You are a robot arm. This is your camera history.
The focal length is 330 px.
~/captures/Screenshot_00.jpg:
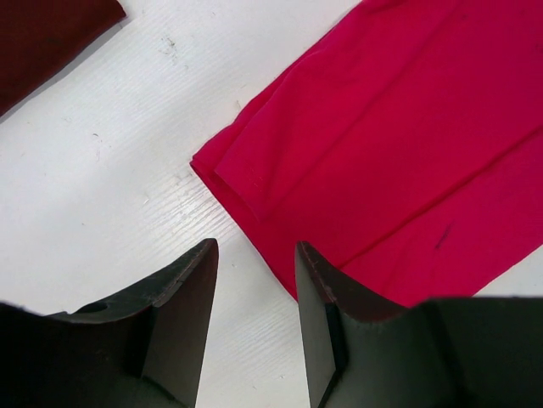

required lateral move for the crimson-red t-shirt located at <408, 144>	Right.
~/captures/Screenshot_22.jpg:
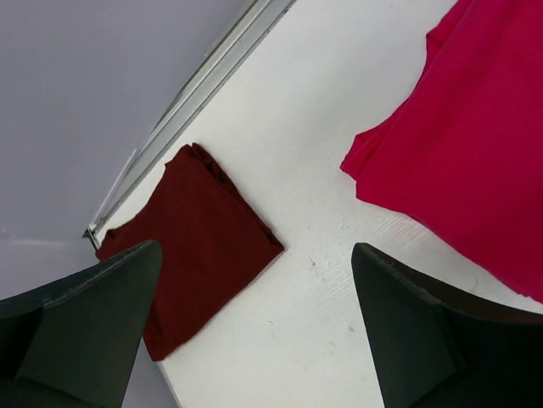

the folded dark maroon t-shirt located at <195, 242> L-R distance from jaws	Left by 9.5 cm.
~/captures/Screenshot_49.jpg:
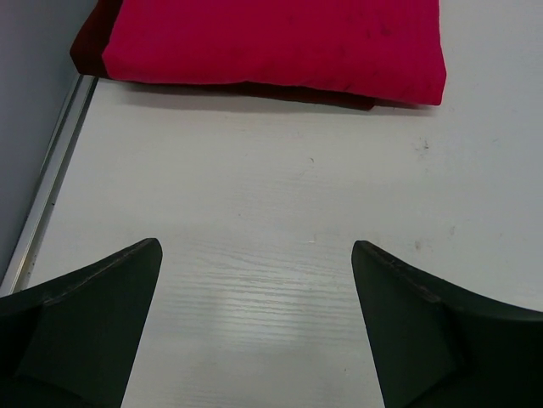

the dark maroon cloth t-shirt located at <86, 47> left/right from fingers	Left by 14.5 cm.
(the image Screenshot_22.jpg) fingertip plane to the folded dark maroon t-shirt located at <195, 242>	17.2 cm.
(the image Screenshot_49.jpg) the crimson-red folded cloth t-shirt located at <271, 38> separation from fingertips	17.1 cm.
